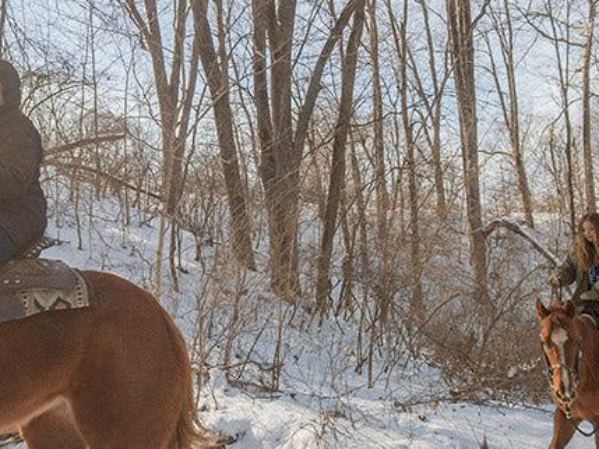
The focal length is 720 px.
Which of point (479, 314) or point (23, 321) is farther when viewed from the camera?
point (479, 314)

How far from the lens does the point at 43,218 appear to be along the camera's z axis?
12.3 ft

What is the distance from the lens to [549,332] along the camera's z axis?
6.37m

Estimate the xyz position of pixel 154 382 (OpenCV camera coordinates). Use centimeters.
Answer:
(-78, 84, 378)

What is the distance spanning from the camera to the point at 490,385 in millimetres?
10106

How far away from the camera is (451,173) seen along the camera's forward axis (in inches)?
846

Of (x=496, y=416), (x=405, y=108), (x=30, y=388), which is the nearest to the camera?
(x=30, y=388)

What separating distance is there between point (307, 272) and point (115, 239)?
14.0 feet

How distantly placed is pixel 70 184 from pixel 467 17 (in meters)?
13.4

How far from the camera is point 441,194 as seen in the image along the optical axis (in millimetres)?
14761

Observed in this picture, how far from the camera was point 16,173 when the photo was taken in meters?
3.54

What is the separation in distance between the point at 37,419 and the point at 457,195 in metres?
12.4

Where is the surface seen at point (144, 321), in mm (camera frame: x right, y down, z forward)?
(-847, 525, 3828)

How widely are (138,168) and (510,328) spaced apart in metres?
8.52

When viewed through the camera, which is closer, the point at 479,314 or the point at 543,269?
the point at 479,314

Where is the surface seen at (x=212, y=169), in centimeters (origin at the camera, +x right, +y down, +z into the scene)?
(-130, -81, 1054)

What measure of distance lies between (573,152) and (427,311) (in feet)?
71.7

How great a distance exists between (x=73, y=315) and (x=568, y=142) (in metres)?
28.9

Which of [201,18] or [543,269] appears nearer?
[201,18]

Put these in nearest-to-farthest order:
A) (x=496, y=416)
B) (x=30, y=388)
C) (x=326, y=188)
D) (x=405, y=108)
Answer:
(x=30, y=388) < (x=496, y=416) < (x=326, y=188) < (x=405, y=108)

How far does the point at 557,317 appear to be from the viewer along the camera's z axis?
253 inches

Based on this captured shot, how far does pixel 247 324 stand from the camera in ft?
28.4

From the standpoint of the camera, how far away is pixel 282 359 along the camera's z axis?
9545mm
